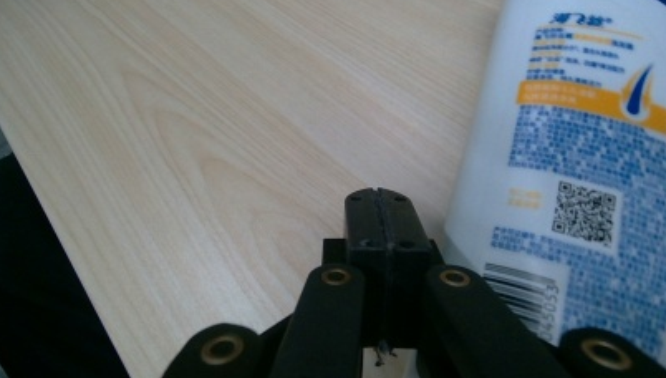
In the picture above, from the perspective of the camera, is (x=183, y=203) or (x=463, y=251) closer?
(x=463, y=251)

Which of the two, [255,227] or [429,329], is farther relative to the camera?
[255,227]

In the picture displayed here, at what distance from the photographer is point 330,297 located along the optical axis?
64mm

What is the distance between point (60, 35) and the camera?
22.3 centimetres

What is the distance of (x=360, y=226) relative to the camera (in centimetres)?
8.3

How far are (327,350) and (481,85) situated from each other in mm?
112

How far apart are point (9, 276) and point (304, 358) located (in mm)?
299

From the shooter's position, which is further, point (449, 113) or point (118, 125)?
point (118, 125)

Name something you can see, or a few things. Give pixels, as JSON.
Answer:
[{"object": "white bottle", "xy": [587, 158]}]

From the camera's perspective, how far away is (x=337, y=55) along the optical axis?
160 millimetres

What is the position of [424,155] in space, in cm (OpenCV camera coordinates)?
(3.4, -1.2, 13.1)

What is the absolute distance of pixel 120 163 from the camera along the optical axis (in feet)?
0.550

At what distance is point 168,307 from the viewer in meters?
0.133

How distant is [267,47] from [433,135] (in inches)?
3.65

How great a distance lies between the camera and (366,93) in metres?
0.148

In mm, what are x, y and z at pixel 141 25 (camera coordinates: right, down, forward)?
(-109, -93, 206)

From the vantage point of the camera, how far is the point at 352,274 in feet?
0.231

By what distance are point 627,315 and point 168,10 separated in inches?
9.57
